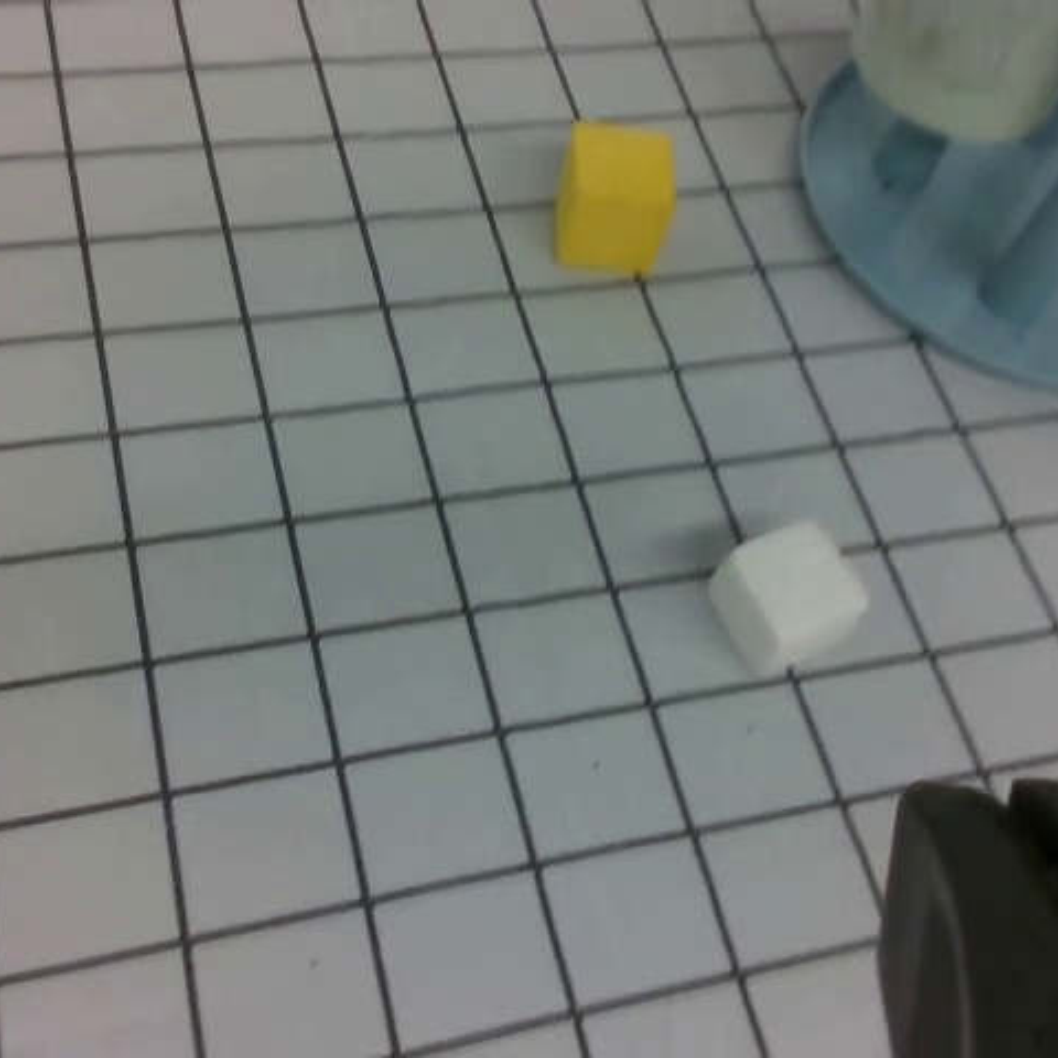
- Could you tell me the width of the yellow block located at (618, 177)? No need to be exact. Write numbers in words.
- five centimetres
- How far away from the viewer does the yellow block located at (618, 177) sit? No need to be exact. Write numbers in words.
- fifty-two centimetres
